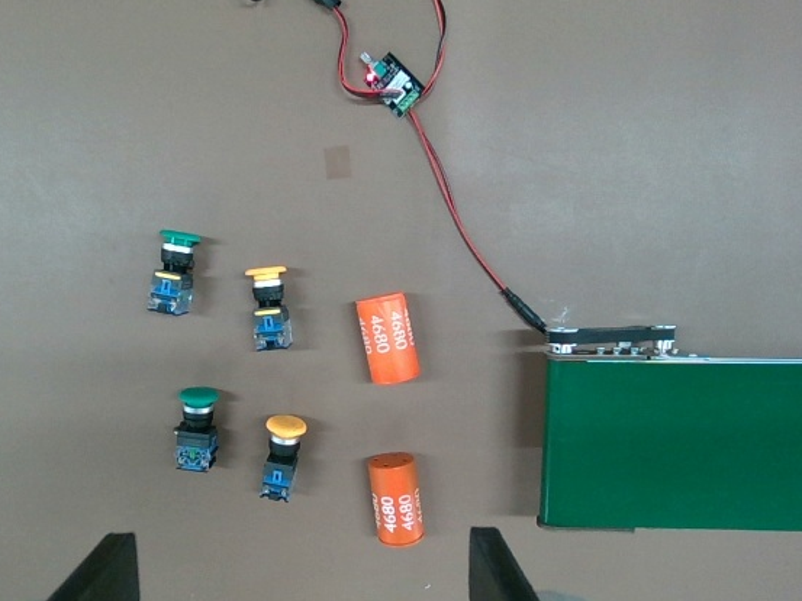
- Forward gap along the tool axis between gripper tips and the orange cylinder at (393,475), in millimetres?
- Along where the gripper points, the separation between its tips and the orange cylinder at (393,475) is 352mm.
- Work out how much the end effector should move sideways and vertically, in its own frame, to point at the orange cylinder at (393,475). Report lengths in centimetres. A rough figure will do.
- The in-plane displacement from the gripper axis to the orange cylinder at (393,475) amounts to 6cm to the right and 10cm down.
